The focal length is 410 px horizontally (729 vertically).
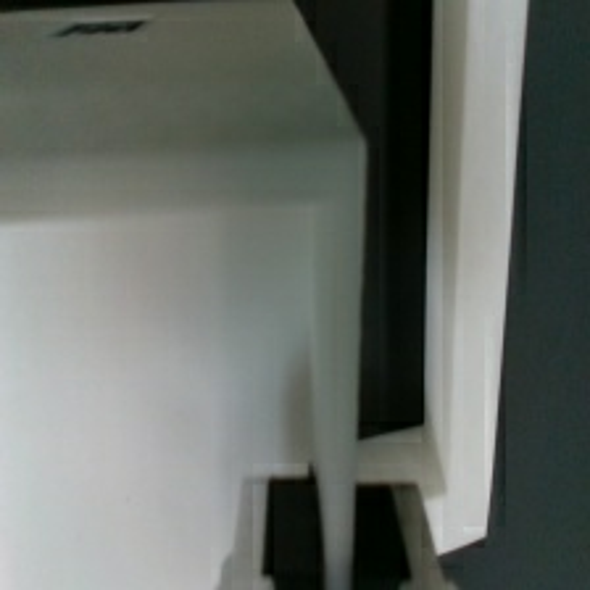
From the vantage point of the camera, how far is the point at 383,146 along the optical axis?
17.3cm

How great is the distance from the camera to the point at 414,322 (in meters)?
0.19

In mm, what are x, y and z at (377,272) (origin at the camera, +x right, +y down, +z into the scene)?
(35, -4, 187)

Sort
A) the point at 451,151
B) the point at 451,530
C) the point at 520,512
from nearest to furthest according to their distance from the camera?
1. the point at 451,151
2. the point at 451,530
3. the point at 520,512

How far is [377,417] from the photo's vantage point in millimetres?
204

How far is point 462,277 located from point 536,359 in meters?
0.07

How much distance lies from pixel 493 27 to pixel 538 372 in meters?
0.11

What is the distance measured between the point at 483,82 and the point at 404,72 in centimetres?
2.9

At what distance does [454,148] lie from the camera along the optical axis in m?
0.16

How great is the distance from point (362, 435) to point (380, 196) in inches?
2.69

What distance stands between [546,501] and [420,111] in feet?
0.48

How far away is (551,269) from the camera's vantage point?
19.4 cm

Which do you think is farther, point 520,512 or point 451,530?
point 520,512

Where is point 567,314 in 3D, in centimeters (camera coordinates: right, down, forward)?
(12.9, 0.7, 20.0)

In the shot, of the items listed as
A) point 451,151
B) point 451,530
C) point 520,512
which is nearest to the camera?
point 451,151

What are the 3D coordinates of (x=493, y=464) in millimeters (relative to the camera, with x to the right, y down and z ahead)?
(102, 51, 219)

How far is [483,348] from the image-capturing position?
17.0 centimetres

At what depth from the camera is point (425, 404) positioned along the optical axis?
20.3 centimetres

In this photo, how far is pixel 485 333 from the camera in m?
0.17

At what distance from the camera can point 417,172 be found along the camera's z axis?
0.582 ft

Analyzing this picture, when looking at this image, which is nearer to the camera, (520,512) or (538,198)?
(538,198)

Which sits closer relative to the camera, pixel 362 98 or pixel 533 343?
pixel 362 98
